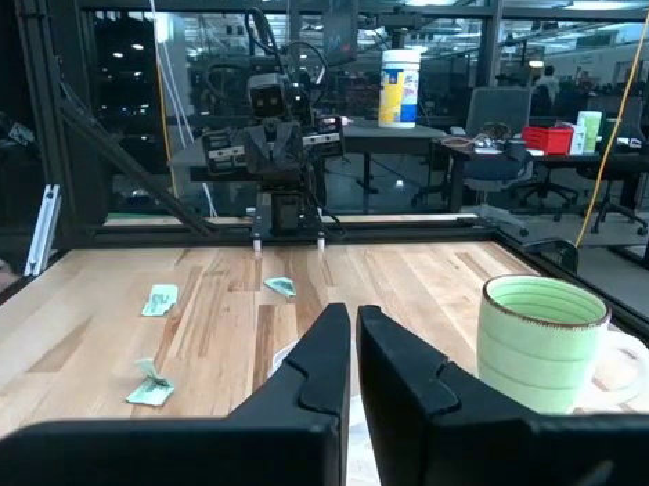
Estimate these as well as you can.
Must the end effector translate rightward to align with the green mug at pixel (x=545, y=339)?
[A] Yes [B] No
A
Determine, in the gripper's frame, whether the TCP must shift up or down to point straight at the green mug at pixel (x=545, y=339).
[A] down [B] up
A
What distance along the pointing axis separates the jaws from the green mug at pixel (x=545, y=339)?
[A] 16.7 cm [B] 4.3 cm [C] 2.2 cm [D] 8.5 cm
A
